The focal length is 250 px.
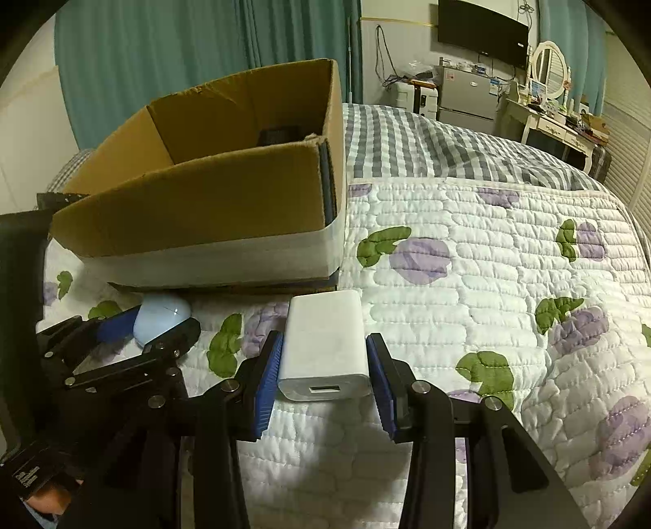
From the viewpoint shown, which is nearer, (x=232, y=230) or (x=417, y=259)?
(x=232, y=230)

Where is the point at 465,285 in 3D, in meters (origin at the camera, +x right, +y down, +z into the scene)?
(0.095, 0.008, 0.151)

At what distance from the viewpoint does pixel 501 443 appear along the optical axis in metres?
0.044

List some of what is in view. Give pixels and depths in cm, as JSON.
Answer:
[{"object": "white USB charger", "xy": [326, 346], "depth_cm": 10.4}, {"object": "case", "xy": [161, 315], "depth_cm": 15.1}, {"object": "floral quilt", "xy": [488, 285], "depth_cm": 14.9}]

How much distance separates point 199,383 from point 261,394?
9.1 centimetres

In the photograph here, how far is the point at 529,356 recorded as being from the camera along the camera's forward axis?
117 millimetres

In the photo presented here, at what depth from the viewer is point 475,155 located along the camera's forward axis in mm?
210

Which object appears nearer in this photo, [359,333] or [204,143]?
[359,333]

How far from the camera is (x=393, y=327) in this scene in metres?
0.139

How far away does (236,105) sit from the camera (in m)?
0.205

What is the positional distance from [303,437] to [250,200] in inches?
4.51

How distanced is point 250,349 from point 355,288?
3.03 inches

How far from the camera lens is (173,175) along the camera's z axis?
77 millimetres

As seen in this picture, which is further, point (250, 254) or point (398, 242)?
point (398, 242)

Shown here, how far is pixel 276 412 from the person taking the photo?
11.7 cm

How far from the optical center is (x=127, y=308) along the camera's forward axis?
0.171m

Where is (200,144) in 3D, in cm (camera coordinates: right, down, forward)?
(-14.5, -15.0, 23.9)

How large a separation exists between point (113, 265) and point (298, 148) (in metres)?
0.149
